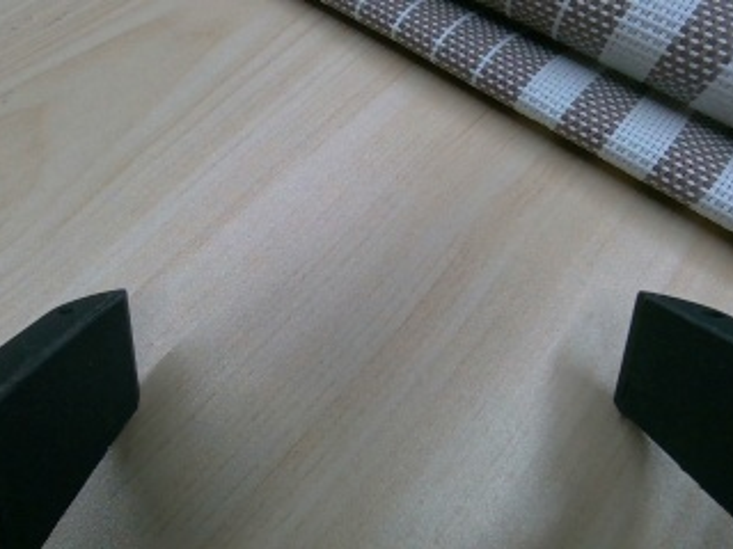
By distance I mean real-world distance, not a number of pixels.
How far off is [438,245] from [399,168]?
23 mm

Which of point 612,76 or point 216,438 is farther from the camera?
point 612,76

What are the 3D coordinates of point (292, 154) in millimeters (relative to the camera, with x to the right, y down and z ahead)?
(-19, -30, 124)

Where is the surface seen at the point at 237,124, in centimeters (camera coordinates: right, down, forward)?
(-3.4, -3.9, 12.7)

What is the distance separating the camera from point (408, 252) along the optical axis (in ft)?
0.374

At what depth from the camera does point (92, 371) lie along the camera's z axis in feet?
0.224

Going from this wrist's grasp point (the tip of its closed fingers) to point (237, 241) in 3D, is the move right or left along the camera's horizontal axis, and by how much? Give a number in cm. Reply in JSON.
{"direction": "left", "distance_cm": 3.1}

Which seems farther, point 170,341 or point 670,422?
point 170,341

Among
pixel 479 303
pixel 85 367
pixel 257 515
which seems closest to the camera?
pixel 85 367

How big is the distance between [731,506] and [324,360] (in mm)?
68

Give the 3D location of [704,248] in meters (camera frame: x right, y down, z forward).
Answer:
(0.078, -0.006, 0.119)

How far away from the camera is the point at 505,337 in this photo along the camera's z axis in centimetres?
10.7

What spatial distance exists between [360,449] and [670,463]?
0.193 ft

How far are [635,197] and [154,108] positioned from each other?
0.405 ft

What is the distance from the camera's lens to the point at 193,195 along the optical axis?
117mm

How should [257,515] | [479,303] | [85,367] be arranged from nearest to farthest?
1. [85,367]
2. [257,515]
3. [479,303]

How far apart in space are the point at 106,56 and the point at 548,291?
13.3 cm

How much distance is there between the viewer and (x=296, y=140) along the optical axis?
0.413 ft

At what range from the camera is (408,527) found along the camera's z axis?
0.090 metres

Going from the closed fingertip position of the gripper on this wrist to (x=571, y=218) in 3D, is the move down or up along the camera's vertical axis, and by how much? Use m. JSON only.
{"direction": "up", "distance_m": 0.021}

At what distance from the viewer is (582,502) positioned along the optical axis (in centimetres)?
9.4

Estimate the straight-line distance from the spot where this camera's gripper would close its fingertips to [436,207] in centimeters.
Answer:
2.9

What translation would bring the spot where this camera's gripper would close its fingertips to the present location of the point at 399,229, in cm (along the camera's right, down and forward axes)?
(0.6, -1.8, 0.3)

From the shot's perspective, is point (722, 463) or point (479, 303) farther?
point (479, 303)

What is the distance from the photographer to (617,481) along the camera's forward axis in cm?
9.6

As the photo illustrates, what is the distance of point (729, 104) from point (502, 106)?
0.158 feet

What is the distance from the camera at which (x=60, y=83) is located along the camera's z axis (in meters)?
0.129
